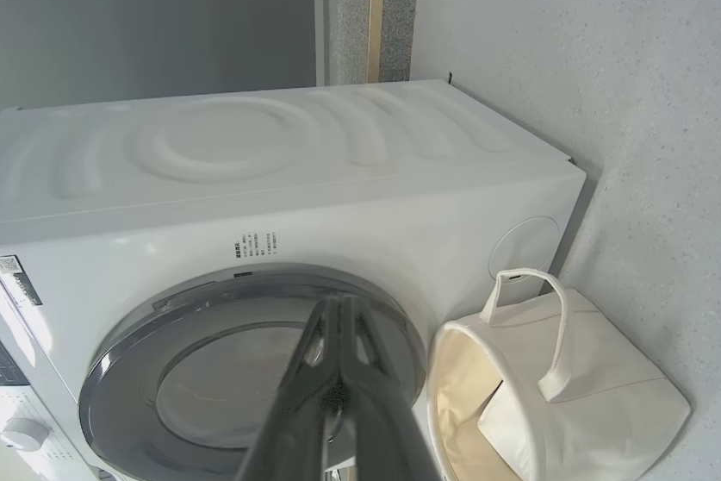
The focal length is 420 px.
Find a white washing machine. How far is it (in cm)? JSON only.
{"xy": [108, 260], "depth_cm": 43.0}
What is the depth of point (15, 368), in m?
0.480
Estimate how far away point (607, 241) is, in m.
0.552
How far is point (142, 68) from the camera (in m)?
1.103
